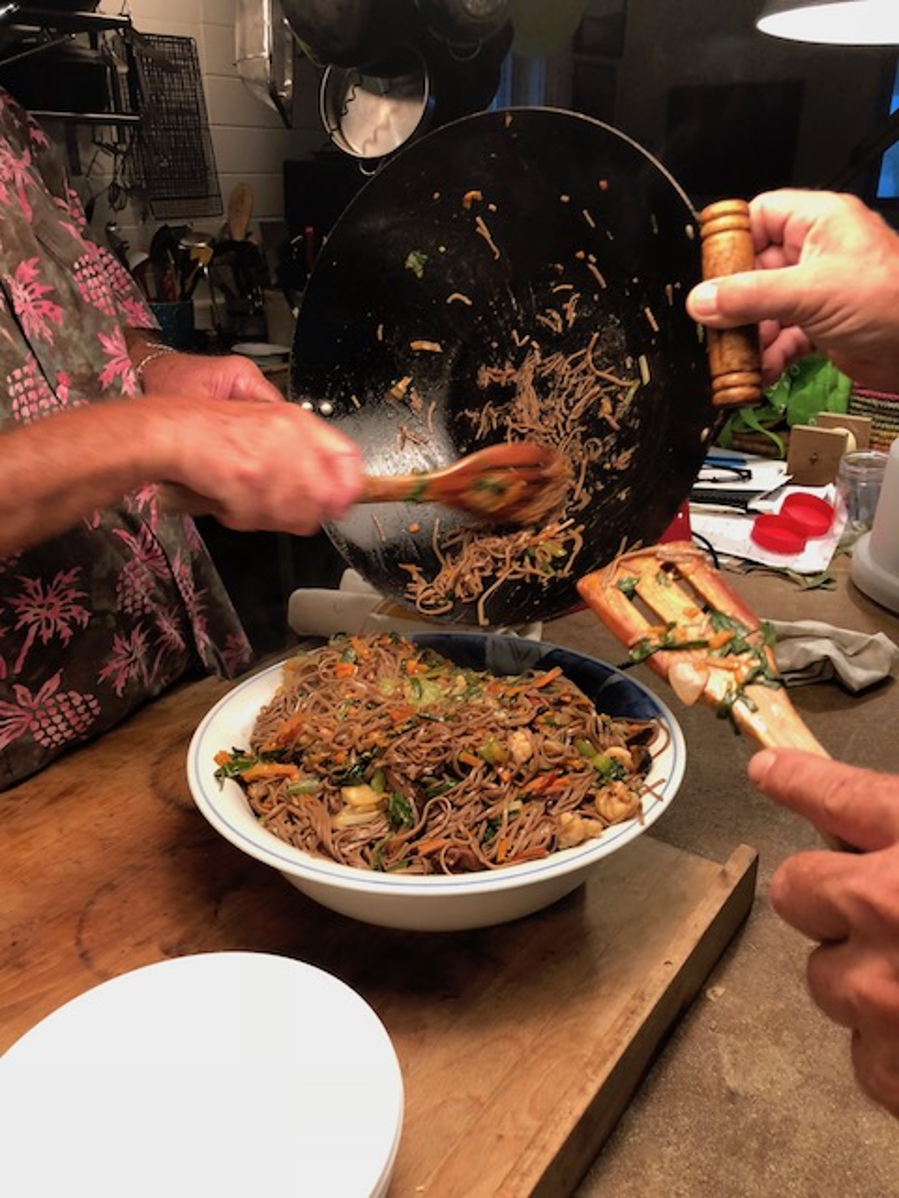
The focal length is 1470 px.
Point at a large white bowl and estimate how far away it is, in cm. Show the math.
Location: (457, 888)
Endpoints: (214, 824), (682, 772)
Span in the image = √((682 − 214)² + (824 − 772)²) = 471 px
Physical span ≈ 27.0 cm
Depth = focal length × physical span ÷ span in the image = 1470 × 27.0 ÷ 471 = 84.3 cm
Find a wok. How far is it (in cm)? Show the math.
Location: (495, 307)
Endpoints: (465, 622), (540, 109)
Span in the image = √((540 − 465)² + (622 − 109)²) = 518 px
Physical span ≈ 35.7 cm
Depth = focal length × physical span ÷ span in the image = 1470 × 35.7 ÷ 518 = 101.3 cm
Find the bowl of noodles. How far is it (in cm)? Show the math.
Location: (435, 775)
Endpoints: (188, 779), (682, 768)
Span in the image = √((682 − 188)² + (779 − 768)²) = 494 px
Physical span ≈ 30.8 cm
Depth = focal length × physical span ÷ span in the image = 1470 × 30.8 ÷ 494 = 91.7 cm
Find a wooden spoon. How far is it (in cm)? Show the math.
Location: (454, 487)
Endpoints: (165, 502), (570, 480)
Span in the image = √((570 − 165)² + (502 − 480)²) = 406 px
Physical span ≈ 26.7 cm
Depth = focal length × physical span ÷ span in the image = 1470 × 26.7 ÷ 406 = 96.7 cm
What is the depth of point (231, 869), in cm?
93.9
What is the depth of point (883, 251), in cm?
95.8
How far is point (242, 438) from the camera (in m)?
0.862
